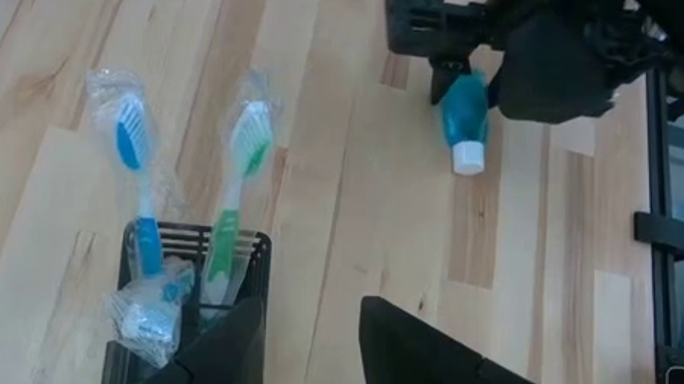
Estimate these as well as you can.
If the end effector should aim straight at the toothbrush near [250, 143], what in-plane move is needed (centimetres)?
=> 1.8 cm to the left / 2.4 cm up
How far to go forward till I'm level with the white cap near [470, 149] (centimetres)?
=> roughly 28.7 cm
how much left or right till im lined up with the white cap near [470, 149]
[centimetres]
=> 14.4 cm to the right
